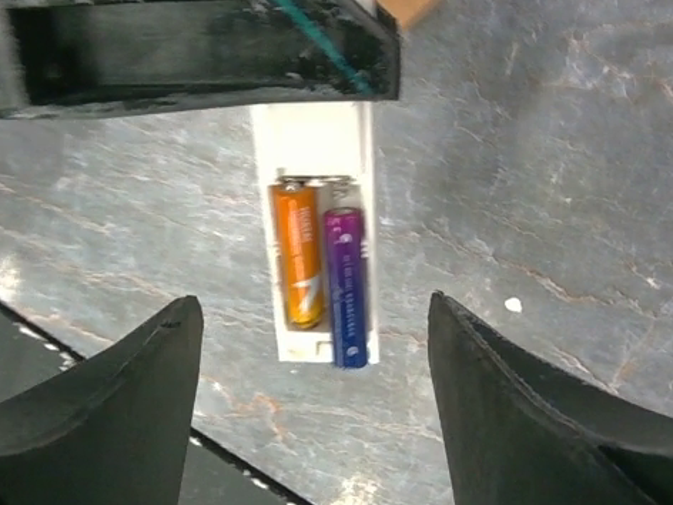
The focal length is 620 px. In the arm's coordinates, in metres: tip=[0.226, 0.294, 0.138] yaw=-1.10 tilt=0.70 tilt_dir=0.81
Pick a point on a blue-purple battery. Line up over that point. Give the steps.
Blue-purple battery: pixel (341, 218)
Where the gripper would land: (332, 286)
Offset right in the picture ≈ 0.003 m
Offset up in the picture ≈ 0.020 m
Picture right, in the arm's axes = (cos(yaw), sin(yaw)) = (cos(-1.10), sin(-1.10)) = (0.454, -0.891)
Picture up, in the arm's axes = (-sin(yaw), cos(yaw)) = (0.891, 0.454)
Move = offset right × picture right + offset up × picture up = 0.003 × (0.454, -0.891) + 0.020 × (0.891, 0.454) = (0.019, 0.006) m
Target = tip + move = (0.226, 0.294) + (0.019, 0.006) = (0.245, 0.300) m
Length of the move = √(0.019² + 0.006²) = 0.01992 m
Lined up already (within 0.02 m)? 0.01992 < 0.02, so yes
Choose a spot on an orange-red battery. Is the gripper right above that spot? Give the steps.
Orange-red battery: pixel (294, 197)
Where the gripper would land: (332, 286)
Offset right in the picture ≈ -0.009 m
Offset up in the picture ≈ 0.025 m
Picture right, in the arm's axes = (cos(yaw), sin(yaw)) = (cos(-1.10), sin(-1.10)) = (0.454, -0.891)
Picture up, in the arm's axes = (-sin(yaw), cos(yaw)) = (0.891, 0.454)
Move = offset right × picture right + offset up × picture up = -0.009 × (0.454, -0.891) + 0.025 × (0.891, 0.454) = (0.018, 0.019) m
Target = tip + move = (0.226, 0.294) + (0.018, 0.019) = (0.244, 0.313) m
Length of the move = √(0.018² + 0.019²) = 0.026 m
Lined up (within 0.02 m)? 0.026 ≥ 0.02, so no
